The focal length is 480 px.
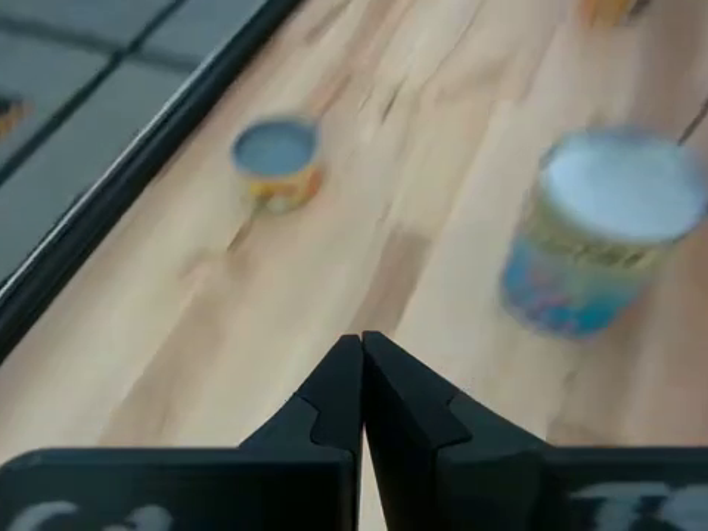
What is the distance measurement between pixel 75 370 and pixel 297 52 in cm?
33.0

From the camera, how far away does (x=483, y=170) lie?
352 millimetres

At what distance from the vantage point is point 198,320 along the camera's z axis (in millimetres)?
300

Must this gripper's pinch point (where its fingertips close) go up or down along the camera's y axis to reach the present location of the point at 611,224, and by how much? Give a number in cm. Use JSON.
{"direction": "up", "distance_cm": 3.7}

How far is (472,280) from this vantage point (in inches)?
12.04

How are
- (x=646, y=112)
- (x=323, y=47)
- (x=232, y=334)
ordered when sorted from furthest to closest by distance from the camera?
(x=323, y=47) > (x=646, y=112) > (x=232, y=334)

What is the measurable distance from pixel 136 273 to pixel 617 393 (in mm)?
303

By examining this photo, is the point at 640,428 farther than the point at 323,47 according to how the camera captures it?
No

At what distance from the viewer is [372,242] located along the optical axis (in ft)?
1.067

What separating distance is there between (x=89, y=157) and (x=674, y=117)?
1628 mm

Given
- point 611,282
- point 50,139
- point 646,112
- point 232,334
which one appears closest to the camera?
point 611,282

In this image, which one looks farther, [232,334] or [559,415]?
[232,334]

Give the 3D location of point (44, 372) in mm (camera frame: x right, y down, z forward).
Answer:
(-196, 68, 285)

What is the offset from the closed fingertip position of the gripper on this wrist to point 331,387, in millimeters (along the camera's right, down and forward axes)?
(-5, -1, -34)

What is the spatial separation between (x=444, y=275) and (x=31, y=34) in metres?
2.405

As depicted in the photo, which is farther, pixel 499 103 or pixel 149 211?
pixel 499 103

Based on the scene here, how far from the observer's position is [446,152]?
36.4 centimetres

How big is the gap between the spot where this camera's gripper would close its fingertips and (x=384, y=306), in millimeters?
191

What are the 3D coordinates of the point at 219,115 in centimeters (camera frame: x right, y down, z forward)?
(-11.6, -12.8, 40.1)

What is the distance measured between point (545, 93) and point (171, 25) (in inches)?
75.97

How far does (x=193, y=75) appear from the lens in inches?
15.72

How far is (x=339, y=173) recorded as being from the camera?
35.9 cm

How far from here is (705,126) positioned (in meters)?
0.361

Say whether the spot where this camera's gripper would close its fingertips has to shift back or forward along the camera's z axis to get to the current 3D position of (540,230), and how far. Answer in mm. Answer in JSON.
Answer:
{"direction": "forward", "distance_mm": 122}

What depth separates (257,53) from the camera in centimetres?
44.3

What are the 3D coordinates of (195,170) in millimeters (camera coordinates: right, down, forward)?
(-126, -75, 370)
